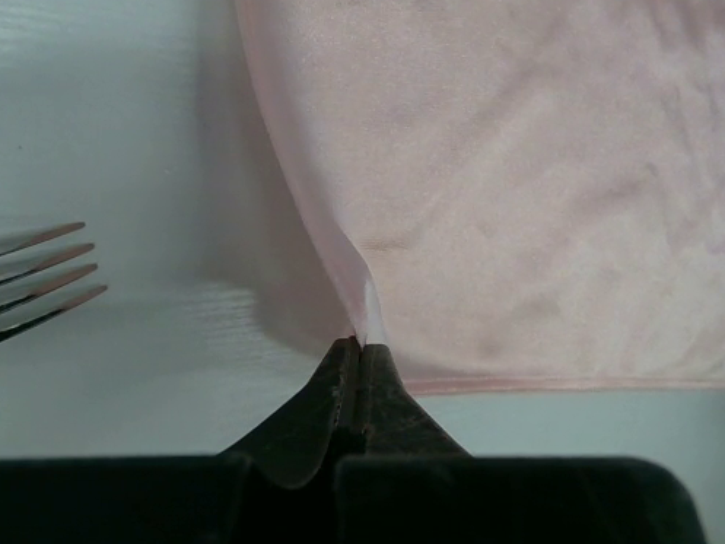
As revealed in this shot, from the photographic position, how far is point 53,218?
154 millimetres

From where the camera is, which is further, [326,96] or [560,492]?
[326,96]

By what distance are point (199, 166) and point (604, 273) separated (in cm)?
19.2

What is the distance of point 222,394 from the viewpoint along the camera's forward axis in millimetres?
189

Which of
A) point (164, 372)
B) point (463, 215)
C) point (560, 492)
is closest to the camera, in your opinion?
point (560, 492)

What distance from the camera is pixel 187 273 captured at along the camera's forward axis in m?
0.174

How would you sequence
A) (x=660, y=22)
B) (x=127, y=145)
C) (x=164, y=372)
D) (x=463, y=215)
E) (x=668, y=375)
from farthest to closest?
1. (x=668, y=375)
2. (x=660, y=22)
3. (x=463, y=215)
4. (x=164, y=372)
5. (x=127, y=145)

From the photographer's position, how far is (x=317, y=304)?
197 millimetres

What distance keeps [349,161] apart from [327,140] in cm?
1.1

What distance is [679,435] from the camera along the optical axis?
1.102 feet

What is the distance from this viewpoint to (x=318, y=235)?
0.633ft

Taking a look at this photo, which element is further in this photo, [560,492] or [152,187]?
[152,187]

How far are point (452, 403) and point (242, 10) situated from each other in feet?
0.554

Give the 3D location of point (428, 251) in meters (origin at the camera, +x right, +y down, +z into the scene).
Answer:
(0.025, -0.008, 0.217)

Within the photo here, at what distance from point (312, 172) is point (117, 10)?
6.9cm

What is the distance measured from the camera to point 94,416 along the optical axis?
6.76 inches

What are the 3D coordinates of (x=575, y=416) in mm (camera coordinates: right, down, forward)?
(108, 73, 282)

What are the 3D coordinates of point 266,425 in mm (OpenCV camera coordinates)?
(-15, 25, 91)

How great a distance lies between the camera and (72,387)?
0.547 ft

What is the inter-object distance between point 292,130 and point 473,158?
0.073 m

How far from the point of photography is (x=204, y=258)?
17.6 cm

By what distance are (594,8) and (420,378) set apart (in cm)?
16.4

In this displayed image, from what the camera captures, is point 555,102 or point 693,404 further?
point 693,404
